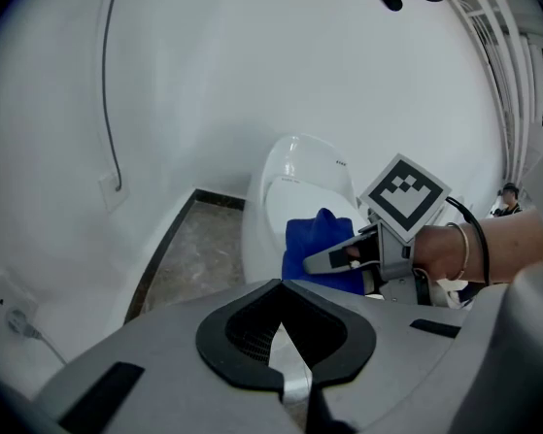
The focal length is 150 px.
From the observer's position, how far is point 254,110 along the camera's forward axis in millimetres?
655

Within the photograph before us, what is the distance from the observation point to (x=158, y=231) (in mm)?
564

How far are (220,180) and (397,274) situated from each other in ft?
3.086

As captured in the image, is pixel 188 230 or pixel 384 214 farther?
pixel 188 230

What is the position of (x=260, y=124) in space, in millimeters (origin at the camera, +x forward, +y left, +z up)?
(703, 61, 496)

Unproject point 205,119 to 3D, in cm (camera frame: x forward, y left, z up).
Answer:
(66.6, 36.4, 52.3)

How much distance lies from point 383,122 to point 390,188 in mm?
1012

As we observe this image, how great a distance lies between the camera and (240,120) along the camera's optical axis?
0.685 metres

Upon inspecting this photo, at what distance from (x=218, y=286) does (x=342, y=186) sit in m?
0.690

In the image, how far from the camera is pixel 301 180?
1.802ft

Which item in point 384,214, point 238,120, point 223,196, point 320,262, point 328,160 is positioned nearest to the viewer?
point 384,214

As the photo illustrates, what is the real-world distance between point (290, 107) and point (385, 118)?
2.061ft

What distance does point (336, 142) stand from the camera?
2.542 ft

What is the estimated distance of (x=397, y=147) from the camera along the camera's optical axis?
0.783 m

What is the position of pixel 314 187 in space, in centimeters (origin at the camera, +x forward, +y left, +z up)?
(51.6, -15.7, 10.6)

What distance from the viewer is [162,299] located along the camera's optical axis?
1.526 feet

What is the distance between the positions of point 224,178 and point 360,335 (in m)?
0.943

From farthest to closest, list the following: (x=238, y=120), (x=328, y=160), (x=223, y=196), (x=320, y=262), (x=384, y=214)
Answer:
(x=223, y=196), (x=238, y=120), (x=328, y=160), (x=320, y=262), (x=384, y=214)

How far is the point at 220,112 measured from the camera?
2.134 ft

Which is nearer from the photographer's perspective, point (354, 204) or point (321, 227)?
point (321, 227)

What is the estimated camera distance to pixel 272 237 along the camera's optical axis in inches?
12.53

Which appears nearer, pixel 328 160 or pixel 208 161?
pixel 328 160

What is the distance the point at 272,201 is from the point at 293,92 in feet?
2.123
